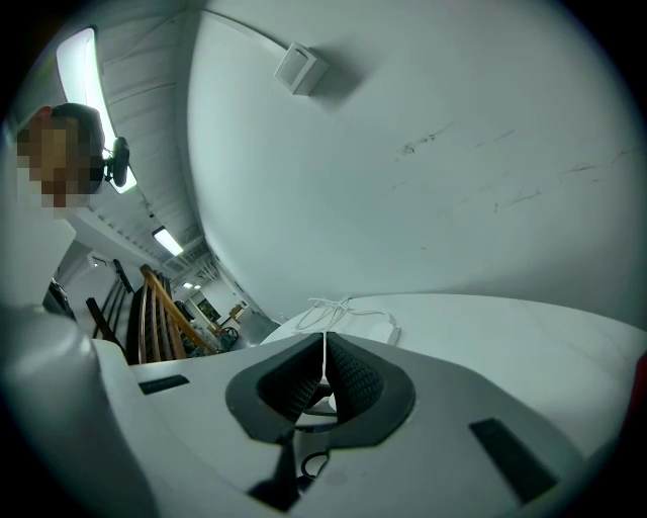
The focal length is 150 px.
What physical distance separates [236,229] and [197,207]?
1.304 m

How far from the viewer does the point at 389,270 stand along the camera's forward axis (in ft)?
1.257

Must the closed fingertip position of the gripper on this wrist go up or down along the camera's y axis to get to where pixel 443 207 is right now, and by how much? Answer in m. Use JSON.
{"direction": "up", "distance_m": 0.141}

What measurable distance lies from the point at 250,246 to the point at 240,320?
147.56 inches

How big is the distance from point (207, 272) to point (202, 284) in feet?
1.129

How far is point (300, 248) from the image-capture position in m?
0.608

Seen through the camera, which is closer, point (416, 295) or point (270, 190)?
point (416, 295)

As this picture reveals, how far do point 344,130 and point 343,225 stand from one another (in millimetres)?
223

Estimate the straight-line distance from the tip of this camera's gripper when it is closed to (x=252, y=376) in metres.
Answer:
0.061

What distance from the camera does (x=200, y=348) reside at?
66.69 inches

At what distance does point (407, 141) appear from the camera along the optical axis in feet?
0.640

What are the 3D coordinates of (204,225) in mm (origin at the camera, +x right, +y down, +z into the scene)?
(-1747, -498, 1990)

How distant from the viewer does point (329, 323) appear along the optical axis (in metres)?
0.491

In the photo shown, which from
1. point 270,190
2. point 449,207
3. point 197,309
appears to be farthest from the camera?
point 197,309

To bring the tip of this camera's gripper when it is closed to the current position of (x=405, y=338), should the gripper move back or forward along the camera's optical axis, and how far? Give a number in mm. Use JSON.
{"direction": "forward", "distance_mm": 173}

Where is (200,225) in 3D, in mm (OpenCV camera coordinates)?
(-2112, -582, 2296)

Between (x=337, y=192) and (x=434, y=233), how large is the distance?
0.231m

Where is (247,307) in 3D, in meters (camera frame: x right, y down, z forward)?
(-1.980, 1.353, 3.870)

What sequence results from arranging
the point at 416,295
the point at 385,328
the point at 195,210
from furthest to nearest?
the point at 195,210, the point at 416,295, the point at 385,328

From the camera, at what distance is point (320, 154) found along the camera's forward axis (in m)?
0.310

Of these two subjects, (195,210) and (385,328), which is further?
(195,210)

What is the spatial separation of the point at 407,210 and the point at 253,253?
1057mm

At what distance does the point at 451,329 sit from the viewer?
0.731 ft

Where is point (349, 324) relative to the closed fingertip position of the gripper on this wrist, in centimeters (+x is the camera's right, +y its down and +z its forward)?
(9.7, 14.7, 32.8)

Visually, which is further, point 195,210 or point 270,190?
point 195,210

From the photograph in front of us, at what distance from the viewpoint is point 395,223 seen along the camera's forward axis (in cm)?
30.0

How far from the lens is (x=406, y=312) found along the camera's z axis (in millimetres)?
337
